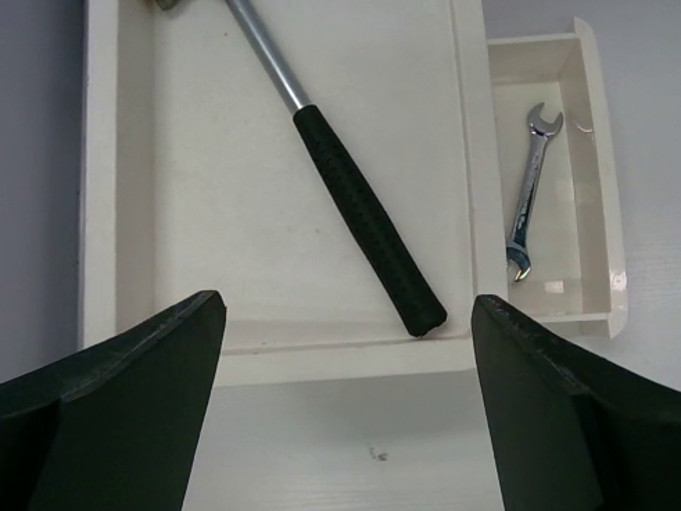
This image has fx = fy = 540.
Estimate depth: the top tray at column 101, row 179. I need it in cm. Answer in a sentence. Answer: The range from the camera to the top tray at column 101, row 179 is 25.7 cm.
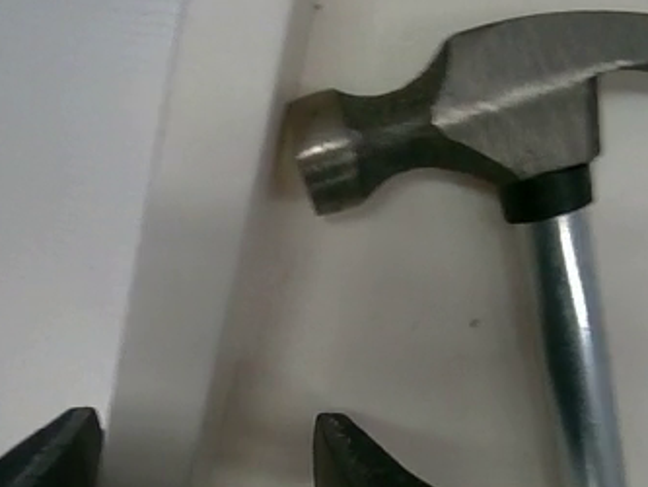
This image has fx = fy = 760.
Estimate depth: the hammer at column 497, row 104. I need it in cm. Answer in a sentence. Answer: The range from the camera to the hammer at column 497, row 104 is 12.5 cm.
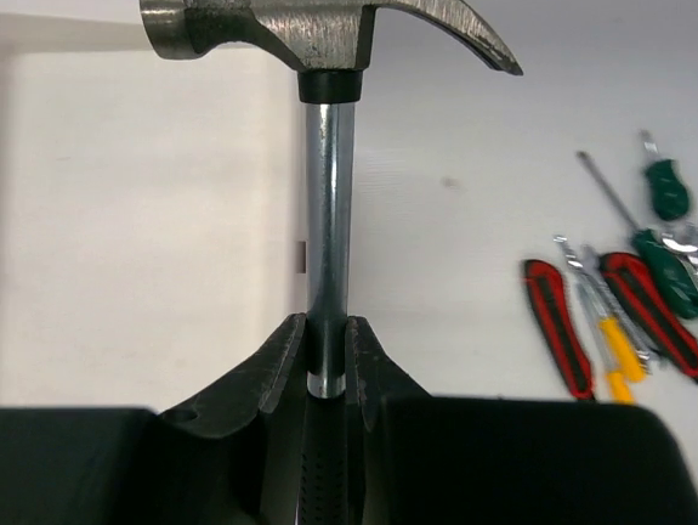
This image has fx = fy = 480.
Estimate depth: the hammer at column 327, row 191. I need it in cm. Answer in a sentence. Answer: The range from the camera to the hammer at column 327, row 191 is 11.6 cm.
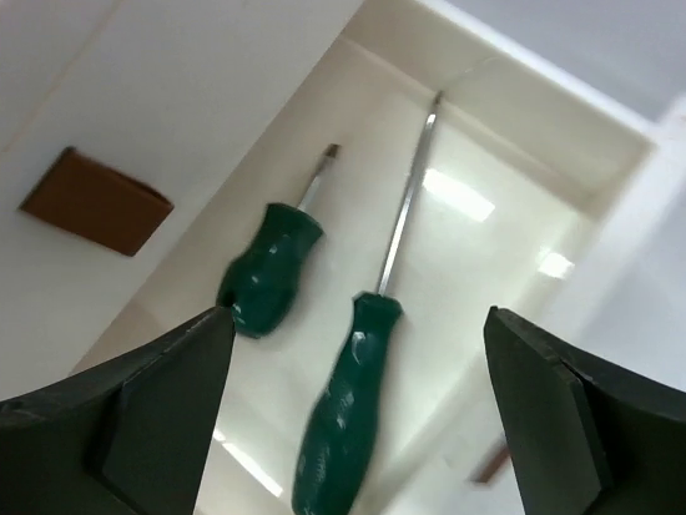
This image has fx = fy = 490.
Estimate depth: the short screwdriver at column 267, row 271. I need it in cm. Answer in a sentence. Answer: The range from the camera to the short screwdriver at column 267, row 271 is 22.3 cm.
